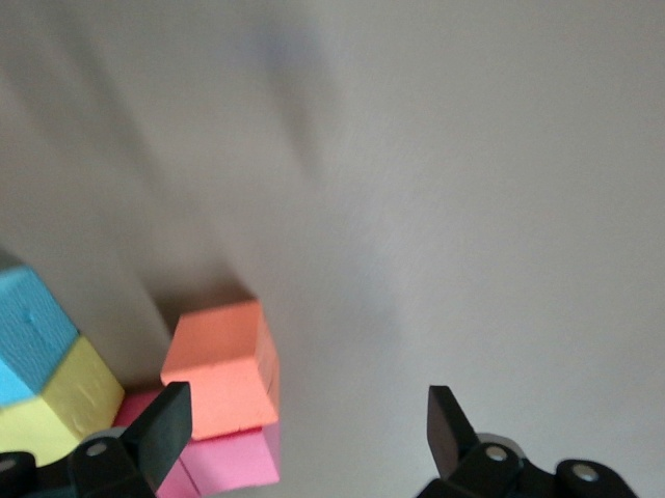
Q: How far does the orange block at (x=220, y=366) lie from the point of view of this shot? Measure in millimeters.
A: 234 millimeters
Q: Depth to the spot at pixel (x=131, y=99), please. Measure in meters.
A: 0.216 meters
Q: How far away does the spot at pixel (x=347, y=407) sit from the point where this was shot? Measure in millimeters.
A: 355 millimeters
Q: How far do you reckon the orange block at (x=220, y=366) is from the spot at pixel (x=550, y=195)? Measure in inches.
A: 9.6 inches
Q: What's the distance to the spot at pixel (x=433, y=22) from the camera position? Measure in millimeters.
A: 216 millimeters
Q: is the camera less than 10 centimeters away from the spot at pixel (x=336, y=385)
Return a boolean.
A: false
